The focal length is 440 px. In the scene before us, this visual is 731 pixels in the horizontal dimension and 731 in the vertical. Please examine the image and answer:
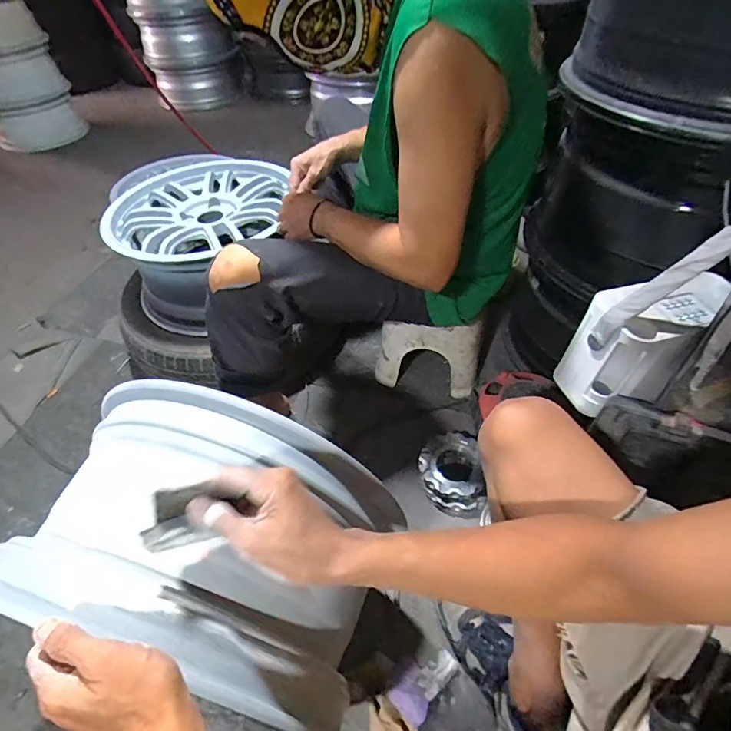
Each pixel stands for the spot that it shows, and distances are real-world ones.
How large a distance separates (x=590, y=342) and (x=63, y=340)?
1242 millimetres

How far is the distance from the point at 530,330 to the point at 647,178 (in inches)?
17.69

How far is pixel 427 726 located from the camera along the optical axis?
2.026ft

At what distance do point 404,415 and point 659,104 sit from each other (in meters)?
0.653

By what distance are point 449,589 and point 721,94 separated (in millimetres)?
635

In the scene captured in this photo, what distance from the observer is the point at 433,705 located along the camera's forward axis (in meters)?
0.633

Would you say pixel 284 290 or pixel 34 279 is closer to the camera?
pixel 284 290

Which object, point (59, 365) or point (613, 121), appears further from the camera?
point (59, 365)

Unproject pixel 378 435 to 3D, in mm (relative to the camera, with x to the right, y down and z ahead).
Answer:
(28, 145, 906)

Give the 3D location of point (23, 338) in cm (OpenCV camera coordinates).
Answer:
(-91.0, -7.3, 116.8)

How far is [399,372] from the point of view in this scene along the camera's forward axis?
100.2cm

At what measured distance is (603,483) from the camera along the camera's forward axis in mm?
434

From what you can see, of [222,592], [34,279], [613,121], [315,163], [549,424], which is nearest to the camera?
[222,592]

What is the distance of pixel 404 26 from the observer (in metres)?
0.474

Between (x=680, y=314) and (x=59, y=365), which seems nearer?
(x=680, y=314)

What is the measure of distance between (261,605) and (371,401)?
598 millimetres

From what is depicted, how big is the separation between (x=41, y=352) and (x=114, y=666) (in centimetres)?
110.4

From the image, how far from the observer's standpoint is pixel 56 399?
1.047 metres

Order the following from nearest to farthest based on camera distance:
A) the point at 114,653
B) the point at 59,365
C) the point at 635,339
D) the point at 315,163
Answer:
the point at 114,653 → the point at 635,339 → the point at 315,163 → the point at 59,365

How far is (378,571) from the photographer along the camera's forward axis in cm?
34.7

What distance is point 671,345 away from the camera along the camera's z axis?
1.669 ft

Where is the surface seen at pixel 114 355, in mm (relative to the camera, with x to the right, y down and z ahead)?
(-640, -26, 1118)

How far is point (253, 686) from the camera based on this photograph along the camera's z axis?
360 mm
